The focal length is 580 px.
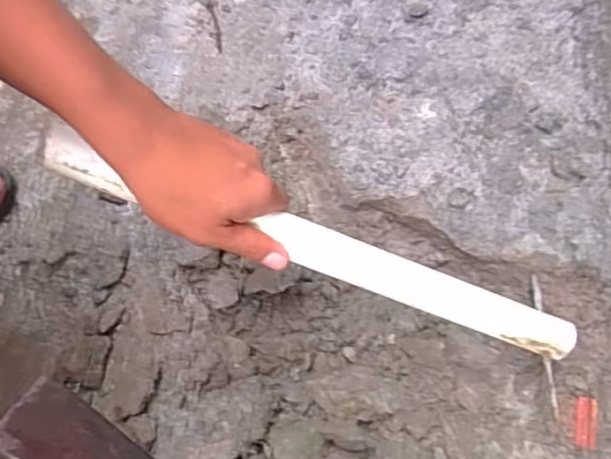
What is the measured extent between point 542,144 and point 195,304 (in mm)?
367

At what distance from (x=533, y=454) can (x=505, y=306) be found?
0.435 feet

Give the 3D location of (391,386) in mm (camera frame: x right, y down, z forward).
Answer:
(72, 131, 483)

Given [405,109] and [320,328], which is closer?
[320,328]

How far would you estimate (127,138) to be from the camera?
1.071 feet

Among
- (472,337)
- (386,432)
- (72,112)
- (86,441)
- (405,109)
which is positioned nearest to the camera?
(86,441)

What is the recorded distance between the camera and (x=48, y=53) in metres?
0.302

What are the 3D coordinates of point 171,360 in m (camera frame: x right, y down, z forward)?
(-0.114, 0.112, 0.495)

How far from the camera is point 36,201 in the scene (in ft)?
1.840

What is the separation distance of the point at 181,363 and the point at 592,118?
0.455 meters

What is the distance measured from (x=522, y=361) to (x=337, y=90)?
324 millimetres

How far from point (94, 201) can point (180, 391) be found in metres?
0.207

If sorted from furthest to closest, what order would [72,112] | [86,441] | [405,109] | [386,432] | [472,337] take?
[405,109] → [472,337] → [386,432] → [72,112] → [86,441]

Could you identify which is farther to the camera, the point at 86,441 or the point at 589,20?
the point at 589,20

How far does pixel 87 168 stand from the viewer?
382mm

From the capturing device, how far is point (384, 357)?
0.501 m

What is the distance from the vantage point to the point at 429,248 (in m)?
0.546

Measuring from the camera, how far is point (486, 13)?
644 millimetres

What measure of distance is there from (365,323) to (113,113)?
0.296m

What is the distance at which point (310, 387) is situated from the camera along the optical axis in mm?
481

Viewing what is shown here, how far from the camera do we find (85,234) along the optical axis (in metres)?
0.545

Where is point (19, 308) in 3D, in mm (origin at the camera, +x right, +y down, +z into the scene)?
(-256, 71, 518)

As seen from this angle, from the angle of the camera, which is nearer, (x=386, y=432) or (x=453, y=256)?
(x=386, y=432)
